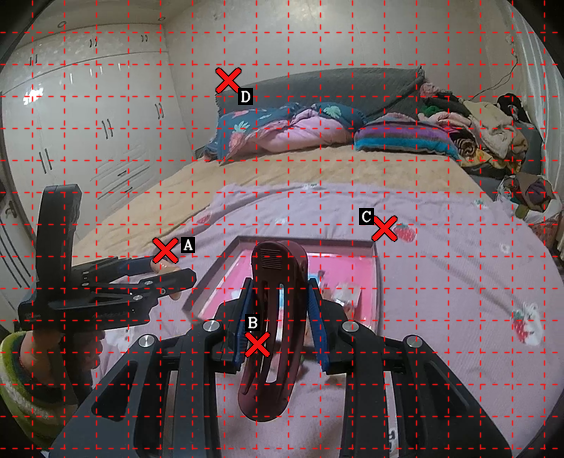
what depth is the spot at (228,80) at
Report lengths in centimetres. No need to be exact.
202
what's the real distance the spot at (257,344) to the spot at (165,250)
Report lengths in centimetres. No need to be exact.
52
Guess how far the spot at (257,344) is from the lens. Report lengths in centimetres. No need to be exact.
11
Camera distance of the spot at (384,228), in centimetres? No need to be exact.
47
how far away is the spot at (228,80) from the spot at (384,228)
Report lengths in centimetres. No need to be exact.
249
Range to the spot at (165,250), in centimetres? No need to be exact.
53
